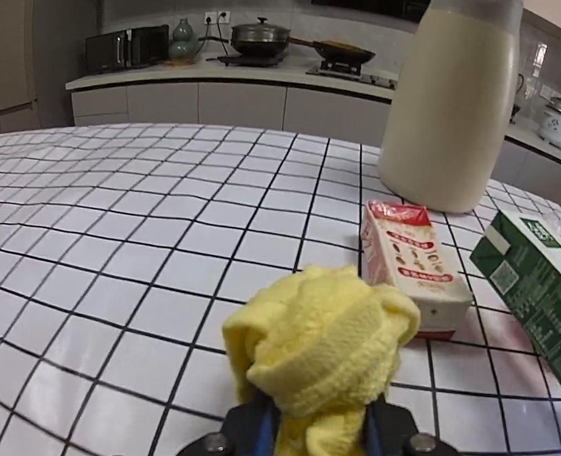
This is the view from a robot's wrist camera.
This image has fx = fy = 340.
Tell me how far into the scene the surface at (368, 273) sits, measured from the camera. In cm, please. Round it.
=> 23 centimeters
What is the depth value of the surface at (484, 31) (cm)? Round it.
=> 23 centimeters
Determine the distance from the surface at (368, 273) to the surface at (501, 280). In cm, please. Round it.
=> 10 centimeters
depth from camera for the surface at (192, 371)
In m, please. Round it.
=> 0.16 meters
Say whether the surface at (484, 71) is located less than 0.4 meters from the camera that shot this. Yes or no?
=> Yes
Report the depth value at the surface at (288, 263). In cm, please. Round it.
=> 24 centimeters
